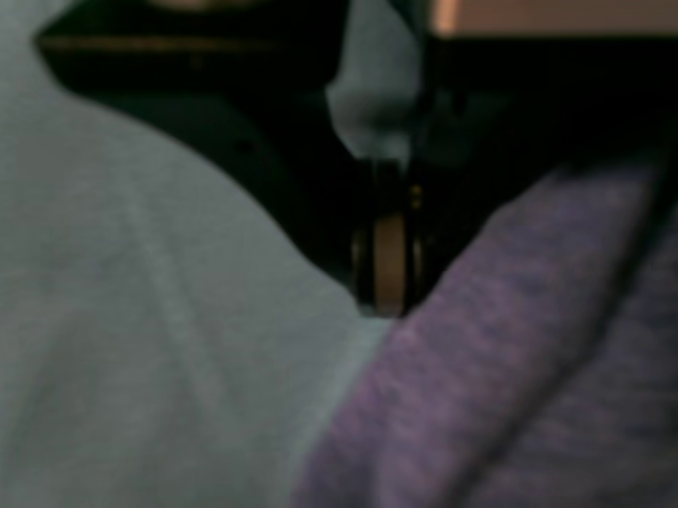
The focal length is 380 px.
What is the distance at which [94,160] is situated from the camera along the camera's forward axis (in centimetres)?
11.0

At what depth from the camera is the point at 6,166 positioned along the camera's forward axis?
4.26 inches

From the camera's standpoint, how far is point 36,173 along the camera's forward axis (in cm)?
10.9

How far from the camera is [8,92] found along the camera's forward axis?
0.352 ft

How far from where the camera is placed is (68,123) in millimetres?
109

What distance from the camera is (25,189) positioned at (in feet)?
0.357

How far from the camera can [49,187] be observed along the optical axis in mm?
109

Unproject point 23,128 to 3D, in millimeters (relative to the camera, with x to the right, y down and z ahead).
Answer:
(-81, -33, 108)

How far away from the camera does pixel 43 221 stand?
110 mm

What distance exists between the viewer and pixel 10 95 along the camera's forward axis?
4.22 inches
